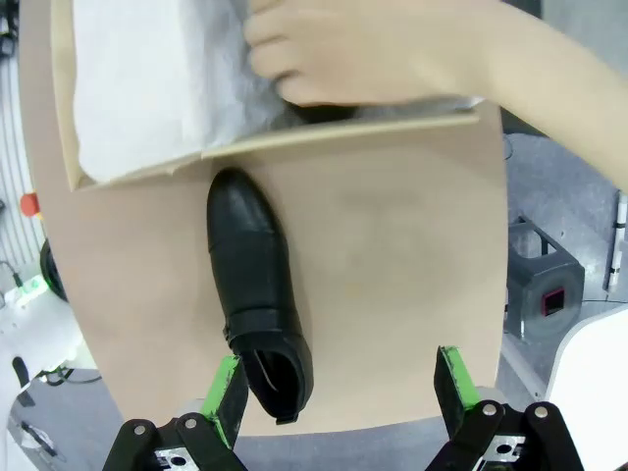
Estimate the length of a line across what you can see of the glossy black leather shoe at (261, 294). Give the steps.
Physical span ≈ 6.7 cm
Endpoints: (222, 303), (291, 288)
Apparent span = √((291 − 222)² + (303 − 288)²) = 71 px
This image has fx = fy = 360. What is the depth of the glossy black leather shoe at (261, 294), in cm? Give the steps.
Distance = focal length × physical span / apparent span = 360 × 6.7 / 71 = 34.0 cm
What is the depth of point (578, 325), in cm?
39.3
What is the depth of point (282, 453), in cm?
166.7
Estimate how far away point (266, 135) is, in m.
0.24
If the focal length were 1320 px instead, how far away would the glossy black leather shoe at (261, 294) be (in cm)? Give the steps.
Distance = focal length × physical span / apparent span = 1320 × 6.7 / 71 = 124.6 cm
